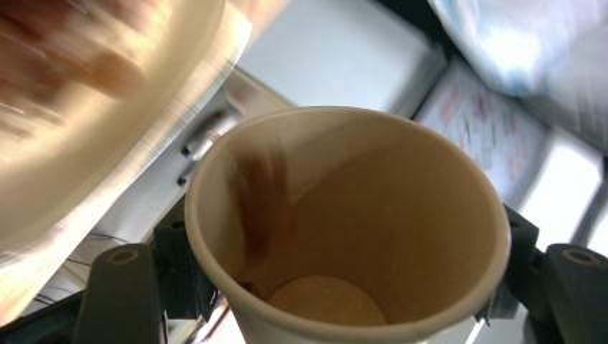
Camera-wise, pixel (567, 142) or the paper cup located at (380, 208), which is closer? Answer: Closer: the paper cup located at (380, 208)
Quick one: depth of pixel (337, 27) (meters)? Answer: 1.53 m from the camera.
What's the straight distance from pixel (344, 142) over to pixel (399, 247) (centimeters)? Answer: I'd say 5 cm.
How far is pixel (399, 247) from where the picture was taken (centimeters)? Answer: 12 cm.
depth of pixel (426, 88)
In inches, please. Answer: Approximately 59 in.
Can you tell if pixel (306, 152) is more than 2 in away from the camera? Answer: Yes.
